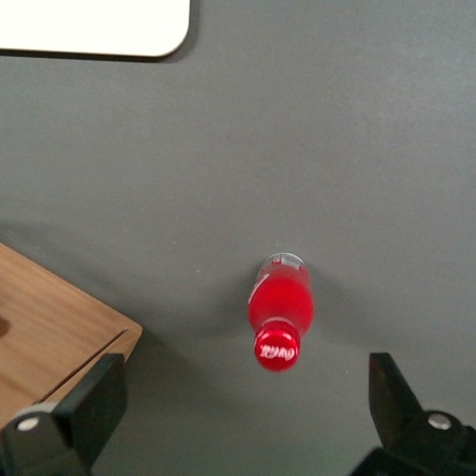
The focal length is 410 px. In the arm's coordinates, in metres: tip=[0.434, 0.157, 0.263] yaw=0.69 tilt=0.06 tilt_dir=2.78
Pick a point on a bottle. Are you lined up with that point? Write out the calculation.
Bottle: pixel (281, 301)
Where the gripper would land: (268, 249)
Gap right in the image ≈ 0.014 m
Gap up in the image ≈ -0.014 m
Image right, in the arm's axes = (cos(yaw), sin(yaw)) = (cos(0.69), sin(0.69)) = (0.771, 0.637)
Image up, in the arm's axes = (-sin(yaw), cos(yaw)) = (-0.637, 0.771)
Move = gap right × image right + gap up × image up = 0.014 × (0.771, 0.637) + (-0.014) × (-0.637, 0.771) = (0.020, -0.002) m
Target = tip + move = (0.434, 0.157) + (0.020, -0.002) = (0.454, 0.155) m
Length of the move = √(0.020² + (-0.002)²) = 0.02010 m
Lined up (within 0.02 m)? 0.02010 ≥ 0.02, so no
